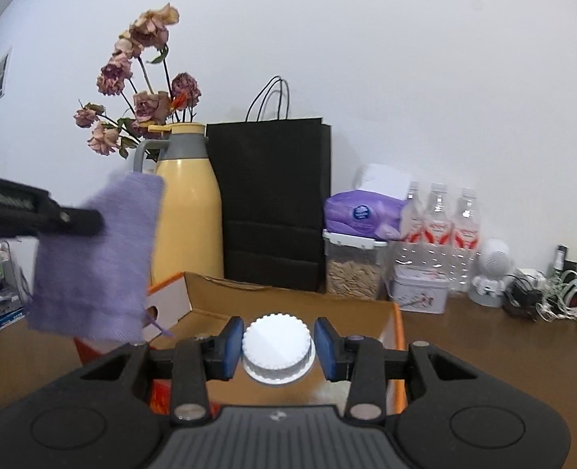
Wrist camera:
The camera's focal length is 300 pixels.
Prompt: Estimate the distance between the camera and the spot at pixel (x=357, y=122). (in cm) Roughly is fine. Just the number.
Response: 59

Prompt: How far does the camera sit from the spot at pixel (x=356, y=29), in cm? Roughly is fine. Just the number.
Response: 54

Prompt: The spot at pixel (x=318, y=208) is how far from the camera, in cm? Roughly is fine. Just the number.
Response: 53

